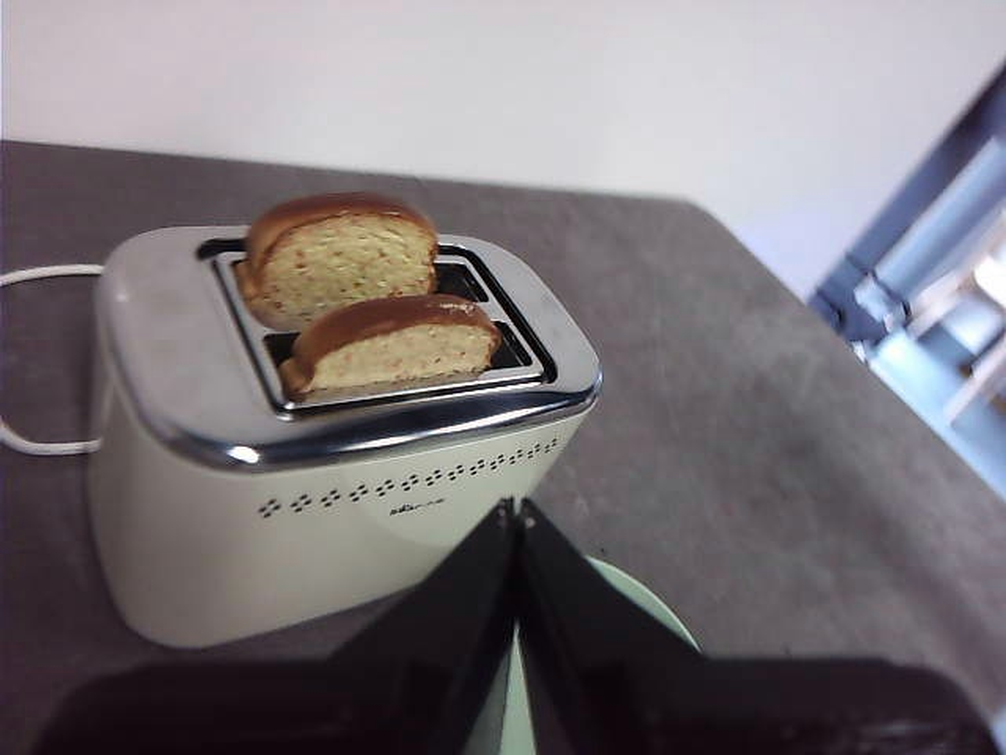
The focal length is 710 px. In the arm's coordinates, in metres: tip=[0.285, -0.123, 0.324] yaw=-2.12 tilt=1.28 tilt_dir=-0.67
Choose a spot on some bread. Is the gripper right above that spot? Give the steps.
Bread: at (395, 345)
Where the gripper would land: below the image
Error right in the image ≈ -0.019 m
Error up in the image ≈ 0.173 m
Image right, in the arm's axes = (cos(yaw), sin(yaw)) = (cos(-2.12), sin(-2.12)) = (-0.522, -0.853)
Image up, in the arm's axes = (-sin(yaw), cos(yaw)) = (0.853, -0.522)
Move = error right × image right + error up × image up = -0.019 × (-0.522, -0.853) + 0.173 × (0.853, -0.522) = (0.157, -0.074) m
Target = tip + move = (0.285, -0.123) + (0.157, -0.074) = (0.442, -0.197) m
Length of the move = √(0.157² + (-0.074)²) = 0.174 m
Lined up (within 0.02 m)? 0.174 ≥ 0.02, so no
